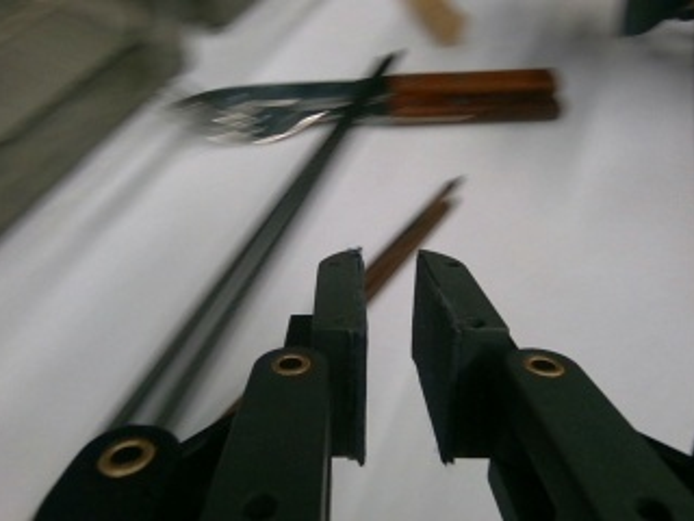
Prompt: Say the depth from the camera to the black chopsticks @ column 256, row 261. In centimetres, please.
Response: 18.3 cm.

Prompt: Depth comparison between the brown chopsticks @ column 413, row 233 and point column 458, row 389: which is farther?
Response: The brown chopsticks @ column 413, row 233.

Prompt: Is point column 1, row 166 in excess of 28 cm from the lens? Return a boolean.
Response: False

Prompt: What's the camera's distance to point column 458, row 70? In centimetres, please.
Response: 26.8 cm.

